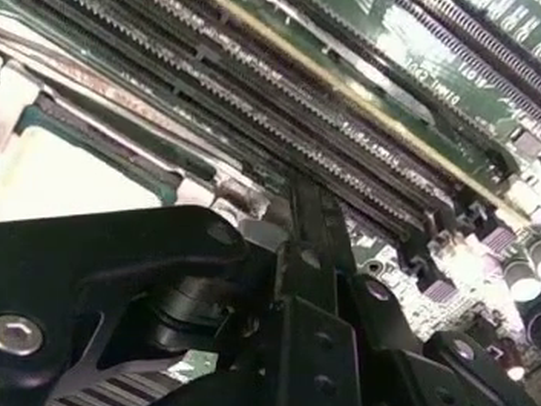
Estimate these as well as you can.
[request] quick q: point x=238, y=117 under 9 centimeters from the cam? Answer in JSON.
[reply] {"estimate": false}
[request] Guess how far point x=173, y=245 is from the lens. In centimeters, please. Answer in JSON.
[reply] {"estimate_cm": 10.2}
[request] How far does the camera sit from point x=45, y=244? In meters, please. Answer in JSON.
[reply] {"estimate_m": 0.087}
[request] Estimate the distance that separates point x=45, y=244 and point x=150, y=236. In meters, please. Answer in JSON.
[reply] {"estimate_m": 0.019}
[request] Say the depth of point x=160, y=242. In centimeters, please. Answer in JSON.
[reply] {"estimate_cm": 10.1}
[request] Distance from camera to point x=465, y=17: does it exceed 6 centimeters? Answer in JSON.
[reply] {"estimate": true}
